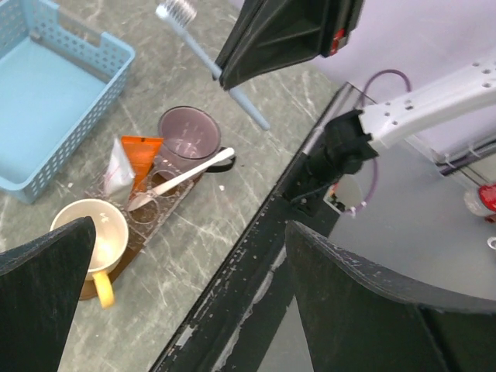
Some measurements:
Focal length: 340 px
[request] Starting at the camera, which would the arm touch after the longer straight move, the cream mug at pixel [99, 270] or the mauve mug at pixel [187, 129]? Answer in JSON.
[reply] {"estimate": "the mauve mug"}
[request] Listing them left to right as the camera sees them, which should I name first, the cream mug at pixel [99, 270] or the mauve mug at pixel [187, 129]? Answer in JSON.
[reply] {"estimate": "the cream mug"}
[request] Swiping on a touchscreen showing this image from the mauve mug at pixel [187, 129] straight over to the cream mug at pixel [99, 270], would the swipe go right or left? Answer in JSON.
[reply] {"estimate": "left"}
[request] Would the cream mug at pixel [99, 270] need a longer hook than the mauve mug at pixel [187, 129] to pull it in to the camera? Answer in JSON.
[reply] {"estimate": "no"}
